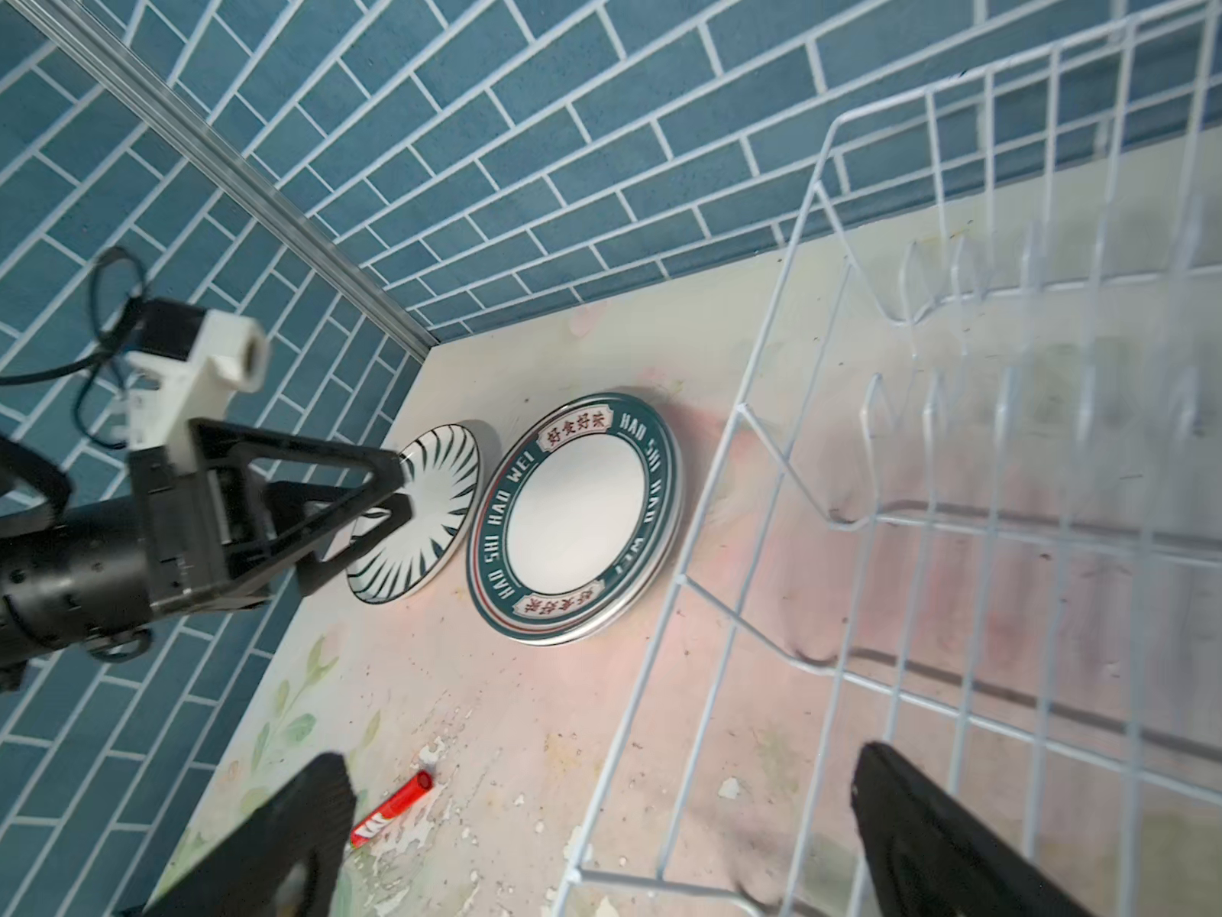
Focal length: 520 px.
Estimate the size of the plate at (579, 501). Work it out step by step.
Actual span ≈ 19.5 cm
Edges: (509, 636), (644, 402)
Apparent span = √((644 - 509)² + (636 - 402)²) = 270 px
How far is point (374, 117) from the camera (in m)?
0.517
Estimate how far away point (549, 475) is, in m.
0.457
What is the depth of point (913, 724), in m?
0.250
